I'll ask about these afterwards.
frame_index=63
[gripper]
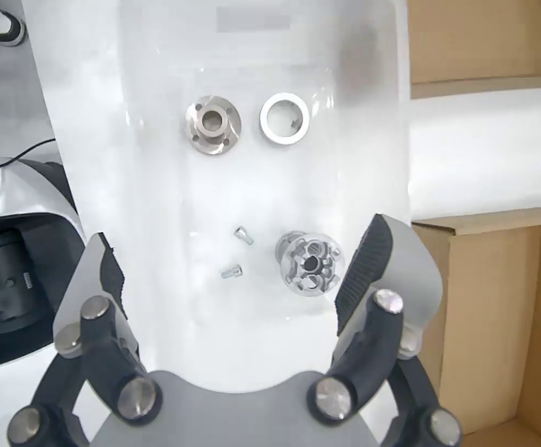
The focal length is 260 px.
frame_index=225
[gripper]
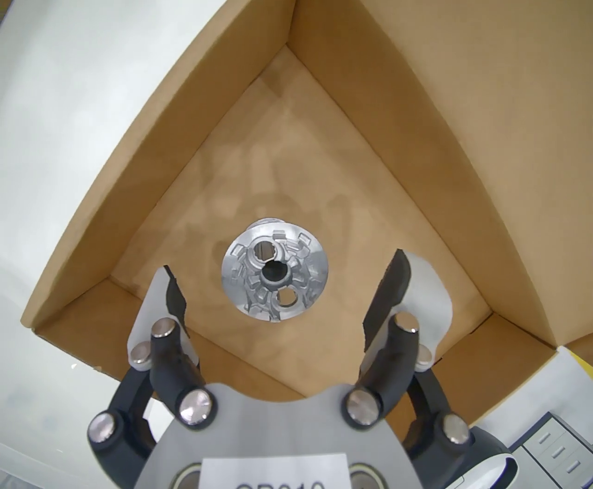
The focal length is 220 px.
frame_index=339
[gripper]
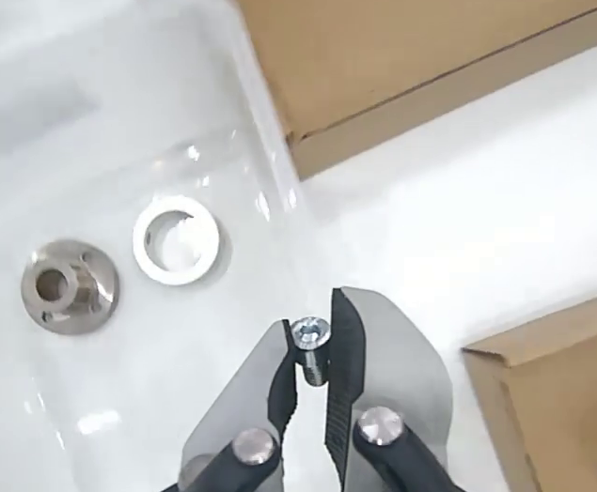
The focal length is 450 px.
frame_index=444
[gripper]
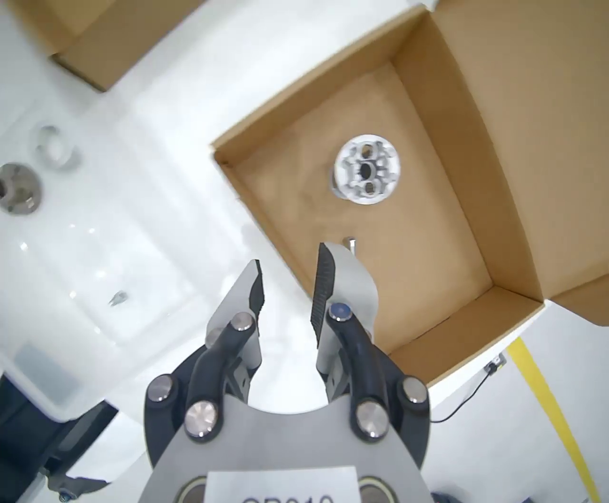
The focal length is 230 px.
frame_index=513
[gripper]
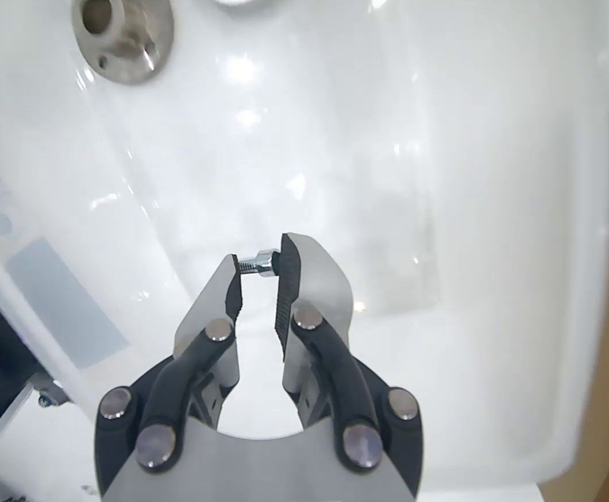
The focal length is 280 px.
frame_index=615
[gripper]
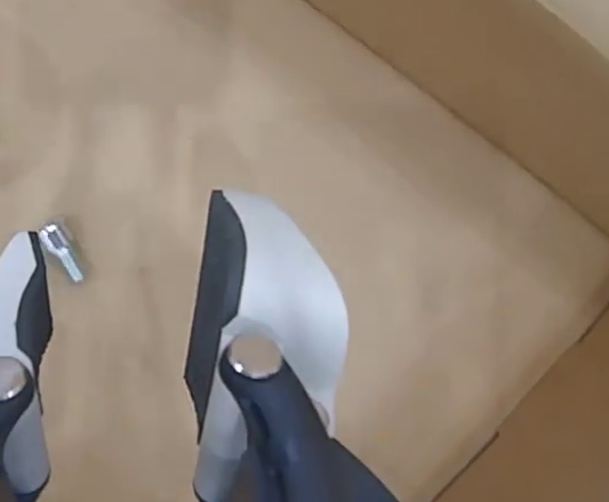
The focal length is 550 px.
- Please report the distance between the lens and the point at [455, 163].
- 20.2 centimetres.
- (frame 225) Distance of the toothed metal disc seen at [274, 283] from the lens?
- 11.7 centimetres.
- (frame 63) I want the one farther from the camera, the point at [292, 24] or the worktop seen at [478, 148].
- The worktop seen at [478, 148].
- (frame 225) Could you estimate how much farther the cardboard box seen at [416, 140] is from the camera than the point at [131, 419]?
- 5.2 centimetres.
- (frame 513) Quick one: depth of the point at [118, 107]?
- 15.6 centimetres.
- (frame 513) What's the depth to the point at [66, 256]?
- 21.2 centimetres.
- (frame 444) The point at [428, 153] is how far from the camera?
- 25.7 centimetres.
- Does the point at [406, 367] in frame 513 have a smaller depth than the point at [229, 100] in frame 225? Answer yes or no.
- No.
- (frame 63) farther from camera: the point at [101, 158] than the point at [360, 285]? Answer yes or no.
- Yes.
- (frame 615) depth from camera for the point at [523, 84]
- 16.0 centimetres.
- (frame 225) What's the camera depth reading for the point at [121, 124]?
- 14.3 centimetres.
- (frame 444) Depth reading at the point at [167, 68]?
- 22.0 centimetres.
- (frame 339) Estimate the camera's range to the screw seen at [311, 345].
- 11.2 centimetres.
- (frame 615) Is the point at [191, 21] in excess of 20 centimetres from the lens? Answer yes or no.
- No.
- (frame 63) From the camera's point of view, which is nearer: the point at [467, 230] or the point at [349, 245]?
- The point at [467, 230].
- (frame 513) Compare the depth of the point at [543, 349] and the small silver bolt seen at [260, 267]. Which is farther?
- The point at [543, 349].
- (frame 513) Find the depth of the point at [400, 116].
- 14.9 centimetres.
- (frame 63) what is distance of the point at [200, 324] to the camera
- 29.9 centimetres.
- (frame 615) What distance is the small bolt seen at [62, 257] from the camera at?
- 17.4 centimetres.
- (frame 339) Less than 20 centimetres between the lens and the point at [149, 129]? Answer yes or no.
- No.
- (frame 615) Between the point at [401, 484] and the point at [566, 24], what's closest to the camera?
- The point at [566, 24].
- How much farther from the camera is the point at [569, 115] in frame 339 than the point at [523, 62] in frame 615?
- 11.8 centimetres.
